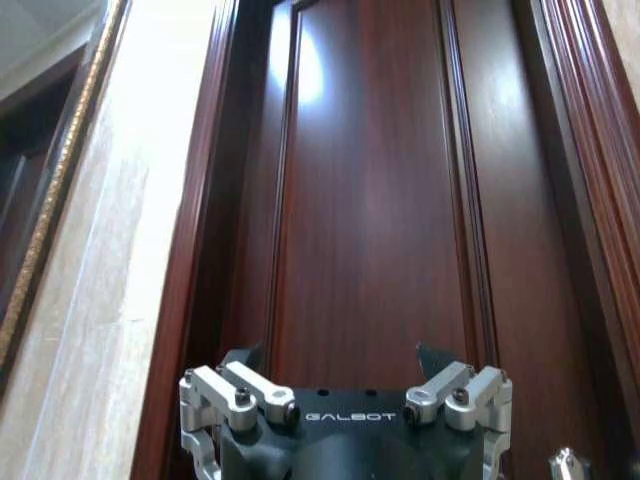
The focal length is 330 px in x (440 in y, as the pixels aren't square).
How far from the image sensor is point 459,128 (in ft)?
2.136

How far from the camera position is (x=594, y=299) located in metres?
0.413

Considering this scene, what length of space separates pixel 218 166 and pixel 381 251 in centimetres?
43.1

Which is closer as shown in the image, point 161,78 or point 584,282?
point 584,282

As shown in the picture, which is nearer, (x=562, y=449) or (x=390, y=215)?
(x=562, y=449)

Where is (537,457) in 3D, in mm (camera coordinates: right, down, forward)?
(297, 221, 446)

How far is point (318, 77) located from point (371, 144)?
0.833 ft

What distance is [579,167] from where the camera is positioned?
443 mm

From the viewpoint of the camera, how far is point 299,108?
87.5 centimetres

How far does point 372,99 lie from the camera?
30.47 inches

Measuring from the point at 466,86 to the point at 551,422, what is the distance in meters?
0.485

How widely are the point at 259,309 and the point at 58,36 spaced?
5.425 feet

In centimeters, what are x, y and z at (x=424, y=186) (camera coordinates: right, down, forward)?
(20.1, -8.7, 64.7)

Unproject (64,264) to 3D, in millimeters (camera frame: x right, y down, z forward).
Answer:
(-719, 42, 898)

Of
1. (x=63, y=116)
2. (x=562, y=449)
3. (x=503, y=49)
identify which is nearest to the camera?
(x=562, y=449)

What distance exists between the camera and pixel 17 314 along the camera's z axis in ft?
2.476

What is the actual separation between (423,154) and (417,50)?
0.723 feet

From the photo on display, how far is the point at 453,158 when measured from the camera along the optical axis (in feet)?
2.091

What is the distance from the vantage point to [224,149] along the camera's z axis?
82.6 centimetres

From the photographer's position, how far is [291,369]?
0.653m

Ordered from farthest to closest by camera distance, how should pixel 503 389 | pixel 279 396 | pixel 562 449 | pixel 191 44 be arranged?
1. pixel 191 44
2. pixel 562 449
3. pixel 503 389
4. pixel 279 396

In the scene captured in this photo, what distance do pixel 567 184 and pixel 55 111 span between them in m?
1.932

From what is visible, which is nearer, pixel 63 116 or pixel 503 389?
pixel 503 389
